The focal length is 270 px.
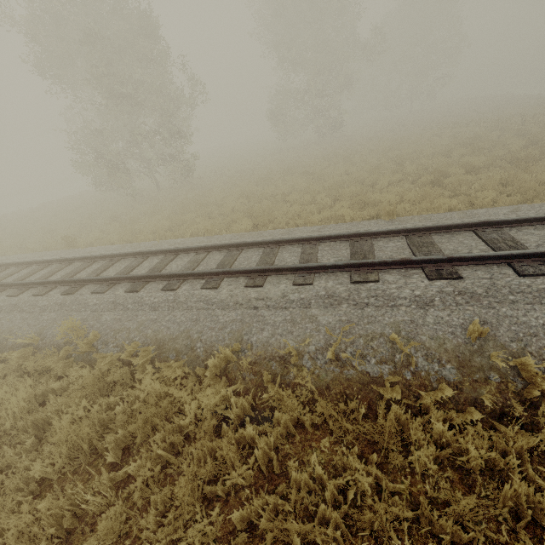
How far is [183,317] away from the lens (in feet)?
18.9

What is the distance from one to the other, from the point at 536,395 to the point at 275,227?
330 inches

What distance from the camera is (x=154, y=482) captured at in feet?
11.7

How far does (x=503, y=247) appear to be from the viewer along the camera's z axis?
540cm

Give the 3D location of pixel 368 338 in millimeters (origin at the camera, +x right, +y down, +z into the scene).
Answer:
(1519, 1046, 4320)

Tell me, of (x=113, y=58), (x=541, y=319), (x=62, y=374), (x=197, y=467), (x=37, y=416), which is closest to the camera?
(x=197, y=467)

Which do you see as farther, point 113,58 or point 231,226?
point 113,58

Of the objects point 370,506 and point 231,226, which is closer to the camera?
point 370,506

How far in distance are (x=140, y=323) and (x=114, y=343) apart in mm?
600

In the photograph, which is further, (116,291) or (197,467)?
(116,291)

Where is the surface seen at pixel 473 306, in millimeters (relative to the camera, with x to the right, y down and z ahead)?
(3303, 552, 4469)

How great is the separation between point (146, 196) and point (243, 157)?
13.9 metres

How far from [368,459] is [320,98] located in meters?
29.1

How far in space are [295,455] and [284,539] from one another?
35.4 inches

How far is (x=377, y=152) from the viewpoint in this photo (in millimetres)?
18562

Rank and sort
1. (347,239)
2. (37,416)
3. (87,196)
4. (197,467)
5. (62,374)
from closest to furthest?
(197,467)
(37,416)
(62,374)
(347,239)
(87,196)

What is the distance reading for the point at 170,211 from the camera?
51.8 feet

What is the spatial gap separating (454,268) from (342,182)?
973 cm

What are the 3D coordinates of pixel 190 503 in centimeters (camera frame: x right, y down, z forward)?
(-90, 254, 300)

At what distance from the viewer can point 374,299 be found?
498 cm

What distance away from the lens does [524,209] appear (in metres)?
7.07

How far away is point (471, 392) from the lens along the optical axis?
11.8ft

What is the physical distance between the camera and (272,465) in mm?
3486
